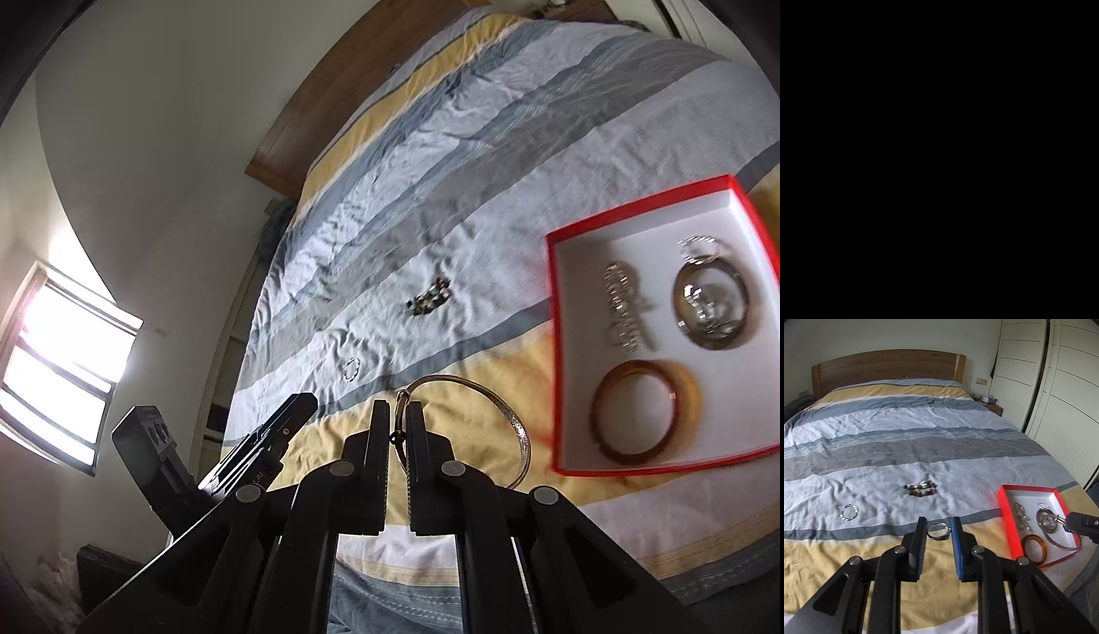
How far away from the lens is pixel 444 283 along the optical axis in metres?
0.385

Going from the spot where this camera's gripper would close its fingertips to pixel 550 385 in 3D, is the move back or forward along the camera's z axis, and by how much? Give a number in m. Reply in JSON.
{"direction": "forward", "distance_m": 0.097}

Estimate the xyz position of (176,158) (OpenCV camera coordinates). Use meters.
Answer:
(-1.644, -1.301, 1.494)

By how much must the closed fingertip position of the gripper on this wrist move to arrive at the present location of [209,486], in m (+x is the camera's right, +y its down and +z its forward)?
(-0.140, 0.078, 0.040)

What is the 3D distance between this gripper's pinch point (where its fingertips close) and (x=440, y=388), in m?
0.205

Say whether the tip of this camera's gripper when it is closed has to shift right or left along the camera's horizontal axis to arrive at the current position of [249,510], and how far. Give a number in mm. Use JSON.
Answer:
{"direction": "left", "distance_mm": 36}

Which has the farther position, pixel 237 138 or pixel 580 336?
pixel 237 138

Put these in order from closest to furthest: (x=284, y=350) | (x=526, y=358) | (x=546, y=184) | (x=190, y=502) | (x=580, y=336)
(x=190, y=502)
(x=580, y=336)
(x=526, y=358)
(x=546, y=184)
(x=284, y=350)

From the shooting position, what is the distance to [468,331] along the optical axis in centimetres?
32.7

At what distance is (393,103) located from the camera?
3.455 ft

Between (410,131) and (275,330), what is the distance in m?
0.784

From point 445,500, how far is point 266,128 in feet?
6.991

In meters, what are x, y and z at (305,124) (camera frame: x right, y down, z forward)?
(-0.561, -1.276, 1.456)

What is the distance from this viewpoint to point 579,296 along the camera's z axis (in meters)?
0.233

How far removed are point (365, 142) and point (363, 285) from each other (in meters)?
0.969

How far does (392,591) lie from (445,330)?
0.314 meters

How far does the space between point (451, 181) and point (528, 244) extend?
25.4 cm

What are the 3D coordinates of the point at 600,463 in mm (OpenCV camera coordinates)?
(149, 96, 168)

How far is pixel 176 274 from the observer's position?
152.6 cm

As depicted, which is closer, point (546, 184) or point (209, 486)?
point (209, 486)

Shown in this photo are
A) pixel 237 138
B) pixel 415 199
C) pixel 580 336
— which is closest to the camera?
pixel 580 336

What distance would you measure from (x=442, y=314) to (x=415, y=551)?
0.276 meters

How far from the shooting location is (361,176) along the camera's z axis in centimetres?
94.2

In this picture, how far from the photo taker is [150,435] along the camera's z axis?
0.142 meters

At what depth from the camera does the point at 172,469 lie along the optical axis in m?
0.143

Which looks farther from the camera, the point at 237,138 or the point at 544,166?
the point at 237,138

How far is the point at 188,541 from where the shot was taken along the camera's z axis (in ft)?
0.140
